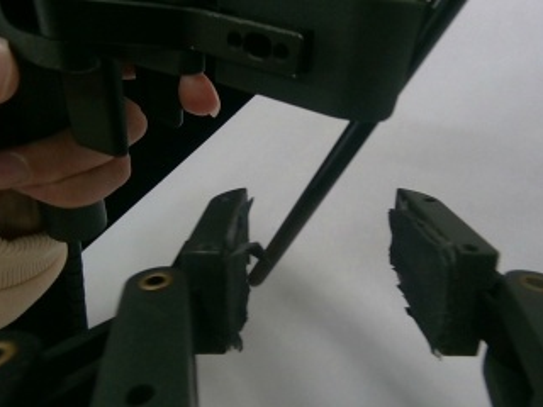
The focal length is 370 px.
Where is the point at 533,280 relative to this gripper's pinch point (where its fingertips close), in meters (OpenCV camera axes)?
(0.035, 0.008, -0.046)

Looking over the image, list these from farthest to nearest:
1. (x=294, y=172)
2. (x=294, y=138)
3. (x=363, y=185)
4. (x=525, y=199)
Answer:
(x=294, y=138)
(x=294, y=172)
(x=363, y=185)
(x=525, y=199)

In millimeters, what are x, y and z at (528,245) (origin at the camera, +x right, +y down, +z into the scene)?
(114, 19, 158)

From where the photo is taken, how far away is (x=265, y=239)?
267mm

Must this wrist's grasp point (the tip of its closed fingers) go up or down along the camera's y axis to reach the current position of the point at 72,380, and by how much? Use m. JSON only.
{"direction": "down", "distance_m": 0.022}

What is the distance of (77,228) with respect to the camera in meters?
0.150

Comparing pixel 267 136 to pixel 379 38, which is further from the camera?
pixel 267 136

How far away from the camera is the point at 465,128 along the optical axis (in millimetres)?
225

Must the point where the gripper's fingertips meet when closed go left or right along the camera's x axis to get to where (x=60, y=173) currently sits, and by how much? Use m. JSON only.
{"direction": "left", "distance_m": 0.085}

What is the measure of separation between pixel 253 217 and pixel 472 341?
22.8 centimetres

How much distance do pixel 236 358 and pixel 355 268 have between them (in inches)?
3.38

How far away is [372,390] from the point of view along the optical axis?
0.158 m

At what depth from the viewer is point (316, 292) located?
210 millimetres

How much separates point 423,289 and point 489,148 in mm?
162

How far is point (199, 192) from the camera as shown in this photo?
1.227 ft

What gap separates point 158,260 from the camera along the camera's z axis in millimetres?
332

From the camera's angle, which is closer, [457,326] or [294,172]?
[457,326]

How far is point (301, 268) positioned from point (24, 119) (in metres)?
0.160

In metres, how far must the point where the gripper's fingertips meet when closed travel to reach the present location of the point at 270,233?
0.159

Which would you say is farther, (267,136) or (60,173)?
(267,136)

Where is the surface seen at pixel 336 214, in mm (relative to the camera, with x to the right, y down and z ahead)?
(43, 7, 243)

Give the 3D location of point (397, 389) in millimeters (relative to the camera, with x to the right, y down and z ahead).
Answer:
(53, 78, 153)

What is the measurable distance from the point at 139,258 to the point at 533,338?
0.342 meters

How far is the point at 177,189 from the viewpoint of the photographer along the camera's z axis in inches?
15.93

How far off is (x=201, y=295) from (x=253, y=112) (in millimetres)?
372

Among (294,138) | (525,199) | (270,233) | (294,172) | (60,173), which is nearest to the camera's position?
(60,173)

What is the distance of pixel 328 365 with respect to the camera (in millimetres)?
178
